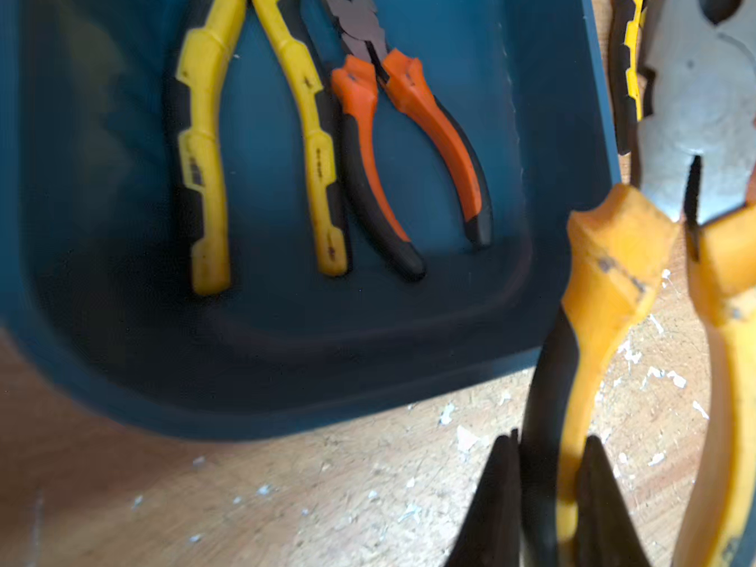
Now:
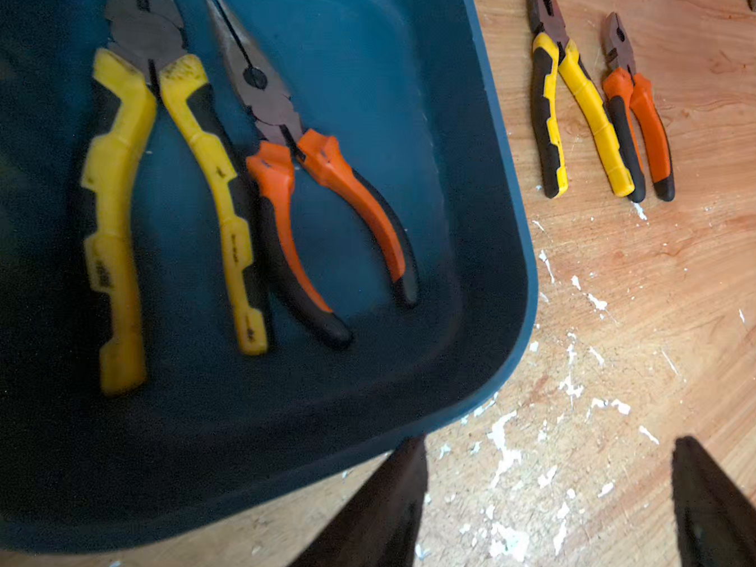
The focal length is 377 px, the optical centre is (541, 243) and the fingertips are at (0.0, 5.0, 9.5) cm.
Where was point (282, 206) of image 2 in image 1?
[365, 125]
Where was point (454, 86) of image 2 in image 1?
[544, 17]
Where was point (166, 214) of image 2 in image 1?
[250, 122]
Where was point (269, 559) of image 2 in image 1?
[337, 478]
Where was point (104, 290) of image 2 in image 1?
[196, 188]
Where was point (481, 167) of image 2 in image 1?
[565, 107]
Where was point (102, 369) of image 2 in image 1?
[193, 268]
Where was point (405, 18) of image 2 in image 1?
out of view
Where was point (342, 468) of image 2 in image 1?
[409, 401]
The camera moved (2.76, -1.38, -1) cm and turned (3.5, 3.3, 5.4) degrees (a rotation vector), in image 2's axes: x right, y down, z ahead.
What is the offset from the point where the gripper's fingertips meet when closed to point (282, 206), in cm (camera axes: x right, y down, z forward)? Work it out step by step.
Same point in image 1: (365, 125)
Lens distortion: small
With the camera's turn undone = (365, 125) rotated by (-3.5, -3.3, -5.4) degrees = (331, 165)
Shift in x = 331 - 282 = 49 px
Pixels from centre = 331 - 541 = -210 px
Depth = (focal length * move right - pixels from centre * move ahead) / shift = (377 * 2.76 - (-210) * (-1)) / 49 = (1040.52 - 210) / 49 = 830.52 / 49 = 16.9 cm
Right of the camera: about -11.7 cm
Down from the camera: about -1.5 cm
From the fingertips = (right, down, depth) - fingertips = (-11.7, -1.5, 16.9) - (0.0, 5.0, 9.5) = (-11.7, -6.5, 7.4) cm
Between the fingers? no
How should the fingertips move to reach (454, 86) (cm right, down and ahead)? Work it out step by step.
Same point in image 1: (544, 17)
Lens distortion: small
With the camera's turn undone = (544, 17) rotated by (-3.5, -3.3, -5.4) degrees = (503, 48)
Shift in x = 503 - 454 = 49 px
Pixels from centre = 503 - 541 = -38 px
Depth = (focal length * move right - pixels from centre * move ahead) / shift = (377 * 2.76 - (-38) * (-1)) / 49 = (1040.52 - 38) / 49 = 1002.52 / 49 = 20.5 cm
Right of the camera: about -4.7 cm
Down from the camera: about -7.9 cm
From the fingertips = (right, down, depth) - fingertips = (-4.7, -7.9, 20.5) - (0.0, 5.0, 9.5) = (-4.7, -12.9, 11.0) cm
Between the fingers? no
